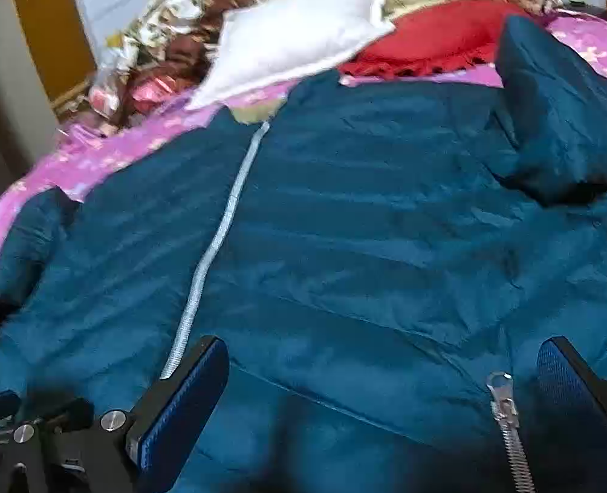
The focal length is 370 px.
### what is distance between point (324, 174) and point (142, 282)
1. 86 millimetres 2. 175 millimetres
2

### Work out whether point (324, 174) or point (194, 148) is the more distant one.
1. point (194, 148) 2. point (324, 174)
1

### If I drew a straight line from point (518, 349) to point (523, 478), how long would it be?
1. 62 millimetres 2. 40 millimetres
1

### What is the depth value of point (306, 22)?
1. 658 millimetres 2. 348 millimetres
1

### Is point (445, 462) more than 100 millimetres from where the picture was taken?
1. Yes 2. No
1

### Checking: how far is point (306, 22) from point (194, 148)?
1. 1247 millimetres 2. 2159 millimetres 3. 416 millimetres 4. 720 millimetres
3

